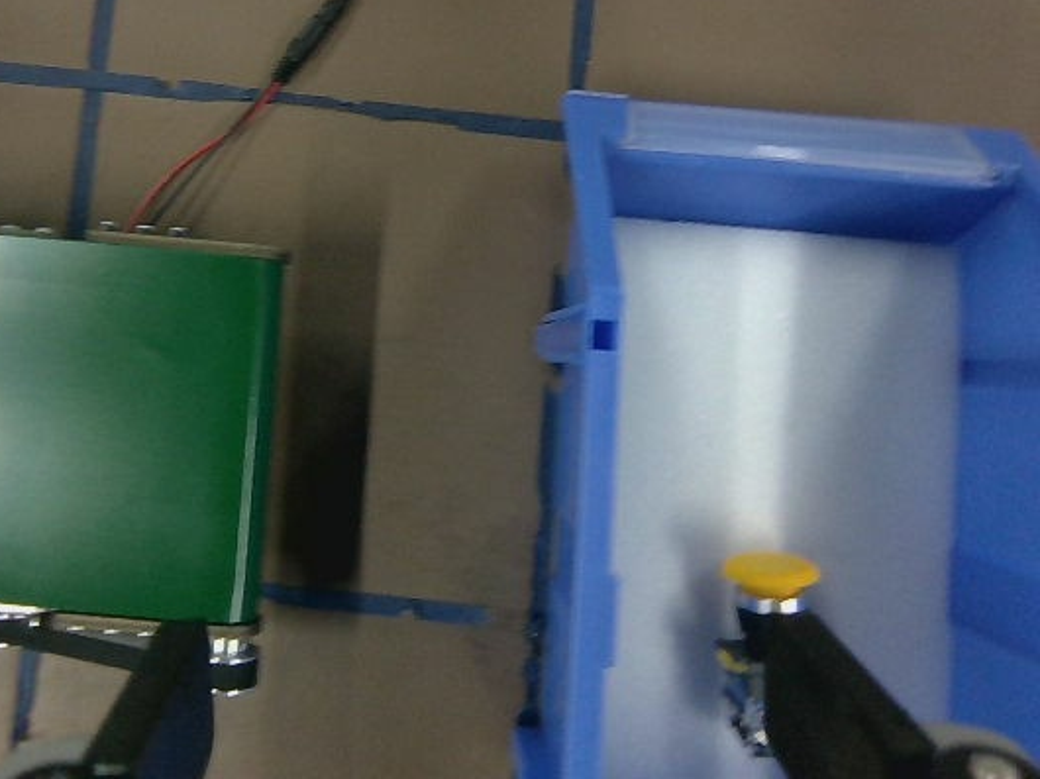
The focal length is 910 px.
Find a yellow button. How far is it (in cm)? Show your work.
Position in the image: (762, 573)
Endpoints: (725, 575), (819, 575)
Size in the image = 819 - 725 = 94 px
Real size ≈ 3.7 cm
Distance = focal length * real size / size in the image = 910 * 3.7 / 94 = 35.8 cm
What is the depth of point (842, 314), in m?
0.415
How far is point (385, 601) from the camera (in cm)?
43.6
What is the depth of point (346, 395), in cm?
44.1
